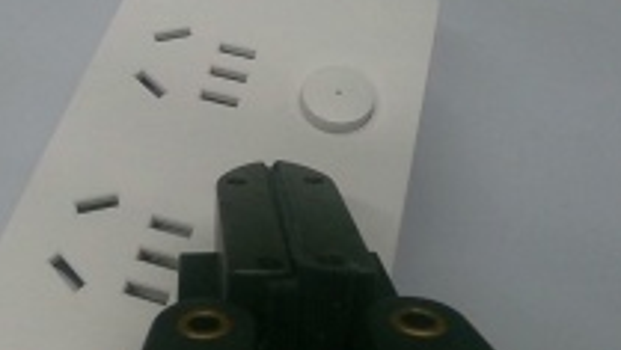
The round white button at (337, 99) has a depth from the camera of 124 mm.
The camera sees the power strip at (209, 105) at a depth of 122 mm.
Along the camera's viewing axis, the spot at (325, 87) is 126 mm out.
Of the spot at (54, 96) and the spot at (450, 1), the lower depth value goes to the spot at (54, 96).
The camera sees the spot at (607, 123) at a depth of 174 mm.
